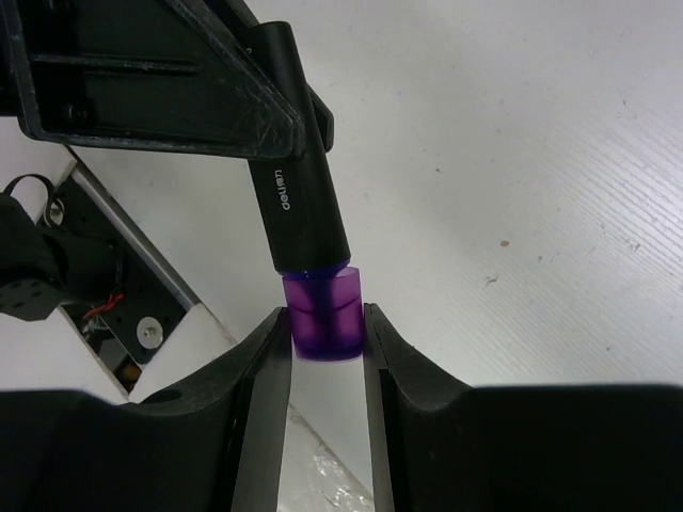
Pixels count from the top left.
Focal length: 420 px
The depth at the spot at <115, 368> is 16.2 inches.
By my estimate, the spot at <151, 369> is 15.4 inches from the camera.
The depth gap between the spot at <371, 482> and the farther spot at <154, 368> is 2.7 inches.
The spot at <40, 149> sits 17.4 inches from the camera.
In this image, the depth of the spot at <402, 161> is roughly 12.4 inches.
